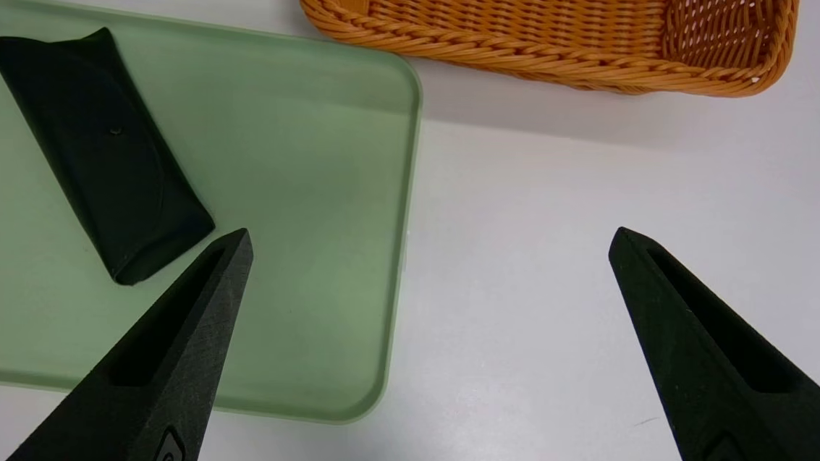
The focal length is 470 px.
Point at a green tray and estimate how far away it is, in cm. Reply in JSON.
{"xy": [327, 218], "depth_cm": 34.7}
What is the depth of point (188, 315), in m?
0.09
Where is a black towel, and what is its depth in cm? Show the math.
Location: (102, 153)
Edge pixels: (49, 42), (169, 263)
Apparent size = √((169 − 49)² + (263 − 42)²) = 251 px
Physical size ≈ 16.7 cm
Distance = focal length × physical size ÷ apparent size = 470 × 16.7 ÷ 251 = 31.3 cm
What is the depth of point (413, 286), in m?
0.35
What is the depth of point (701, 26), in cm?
33.1
